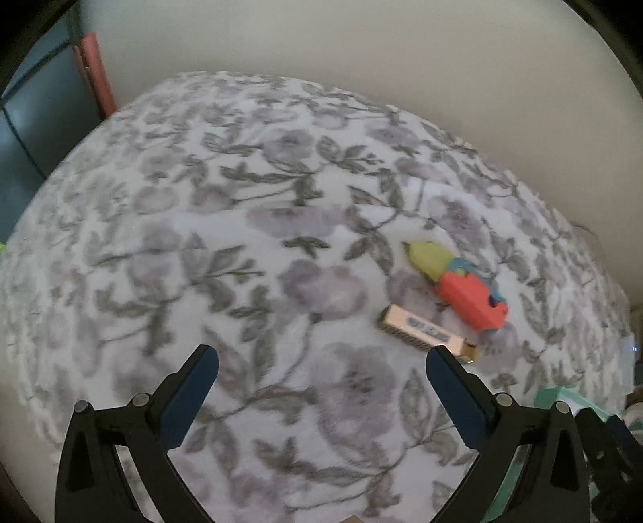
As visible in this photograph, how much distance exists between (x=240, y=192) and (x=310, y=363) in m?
0.17

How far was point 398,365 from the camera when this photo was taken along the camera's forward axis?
0.17m

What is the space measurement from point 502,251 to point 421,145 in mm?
169

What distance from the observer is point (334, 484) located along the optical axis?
127 millimetres

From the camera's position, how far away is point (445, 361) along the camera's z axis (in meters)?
0.09

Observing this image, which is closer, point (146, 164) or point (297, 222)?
point (297, 222)

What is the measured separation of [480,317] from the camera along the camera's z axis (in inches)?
6.48

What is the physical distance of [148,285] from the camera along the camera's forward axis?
0.18 meters

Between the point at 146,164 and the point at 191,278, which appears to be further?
the point at 146,164

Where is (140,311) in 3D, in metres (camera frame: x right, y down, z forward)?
(-0.151, 0.029, 0.166)

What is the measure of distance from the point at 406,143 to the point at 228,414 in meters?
0.34

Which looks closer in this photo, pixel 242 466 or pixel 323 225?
pixel 242 466

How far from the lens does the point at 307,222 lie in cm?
19.8

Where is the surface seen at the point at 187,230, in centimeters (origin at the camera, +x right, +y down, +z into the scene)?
(-11.9, -4.1, 19.6)

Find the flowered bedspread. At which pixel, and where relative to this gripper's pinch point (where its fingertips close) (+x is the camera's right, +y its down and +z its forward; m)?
(248,249), offset (-0.058, -0.057, 0.063)

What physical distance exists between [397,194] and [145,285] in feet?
0.82

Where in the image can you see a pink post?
(94, 73)

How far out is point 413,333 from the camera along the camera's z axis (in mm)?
156

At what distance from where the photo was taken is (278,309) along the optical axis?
17.7 centimetres
